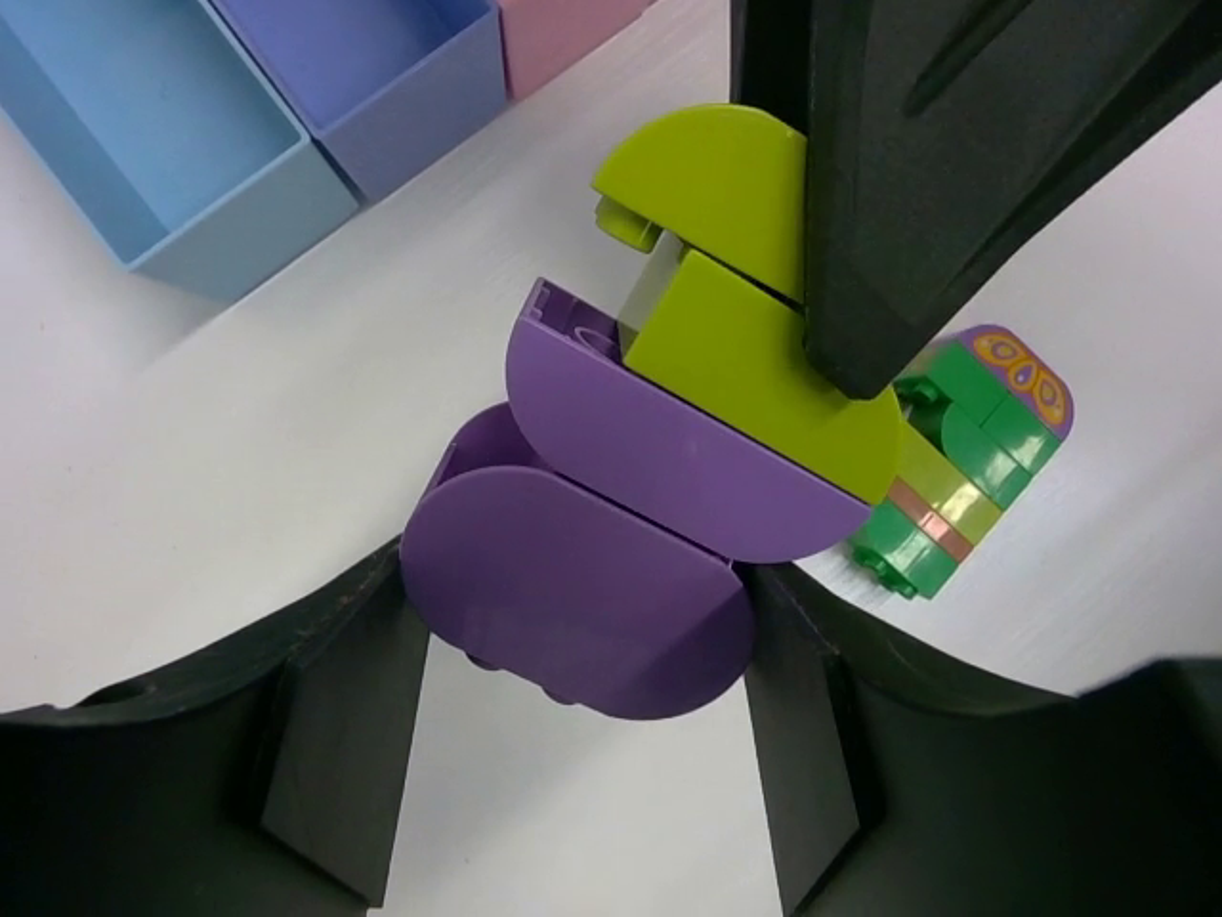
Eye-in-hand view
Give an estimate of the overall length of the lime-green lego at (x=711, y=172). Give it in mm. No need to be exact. 26 millimetres
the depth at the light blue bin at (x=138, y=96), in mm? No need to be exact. 299 millimetres
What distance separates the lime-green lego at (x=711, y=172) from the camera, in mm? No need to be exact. 97 millimetres
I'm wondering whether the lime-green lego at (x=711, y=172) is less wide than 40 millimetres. Yes
